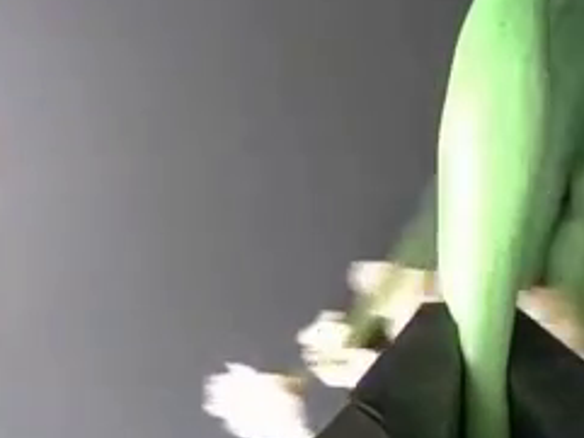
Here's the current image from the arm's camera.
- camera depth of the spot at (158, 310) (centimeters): 26.1
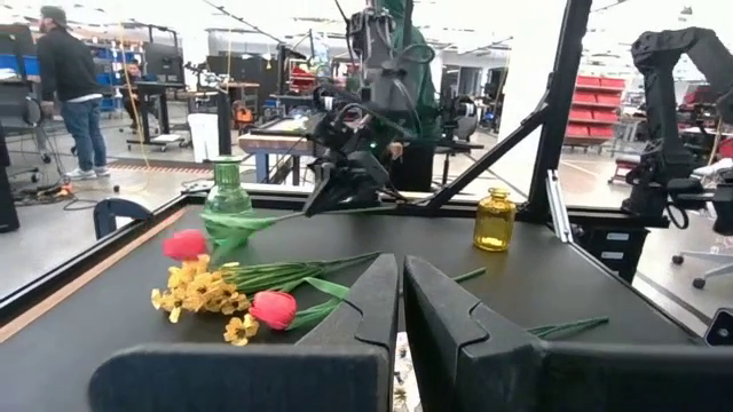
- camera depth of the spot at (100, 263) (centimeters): 51.4
